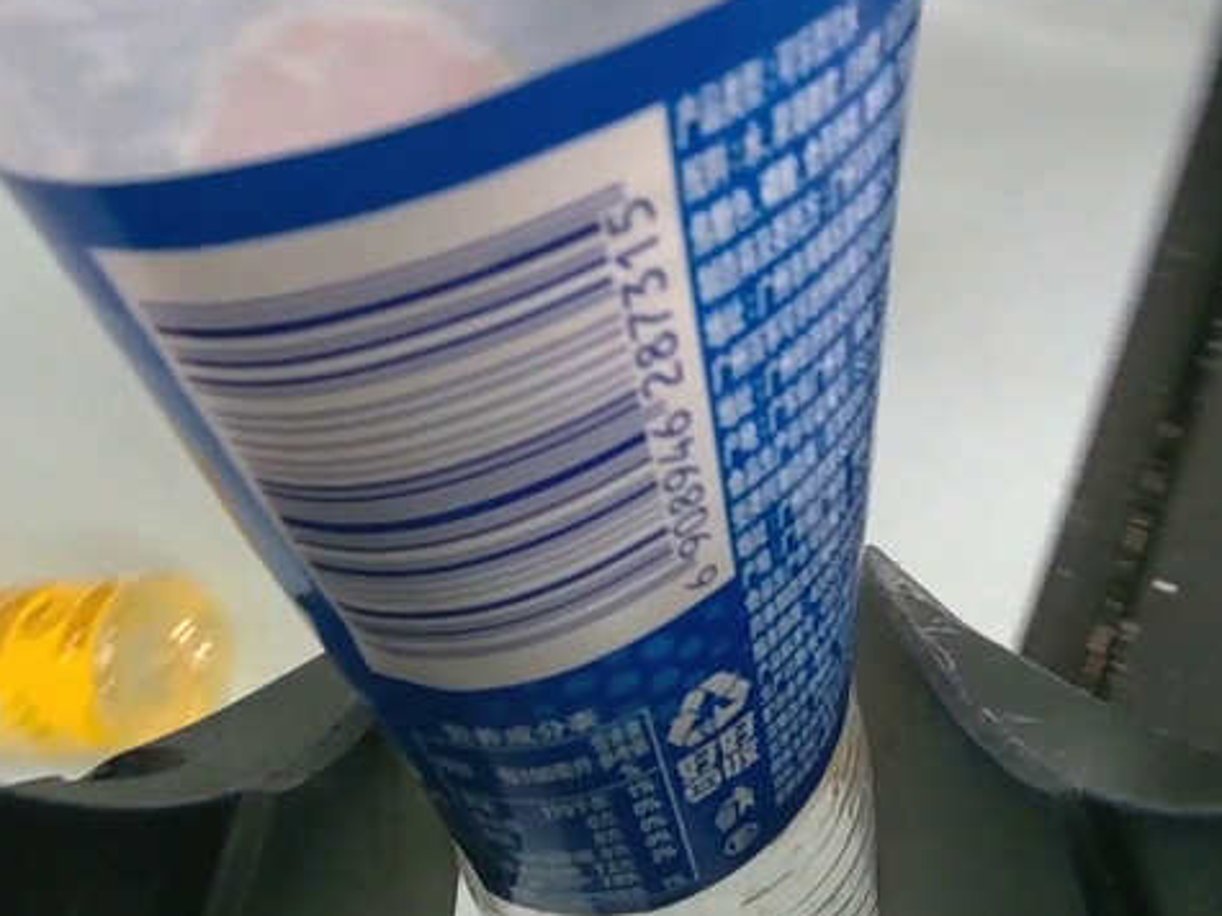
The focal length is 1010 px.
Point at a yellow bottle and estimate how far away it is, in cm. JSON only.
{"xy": [47, 667], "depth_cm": 35.8}
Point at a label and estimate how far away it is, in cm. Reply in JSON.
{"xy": [515, 366], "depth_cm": 5.5}
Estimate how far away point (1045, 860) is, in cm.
6.6
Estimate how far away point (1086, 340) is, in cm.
37.9
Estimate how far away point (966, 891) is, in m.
0.084
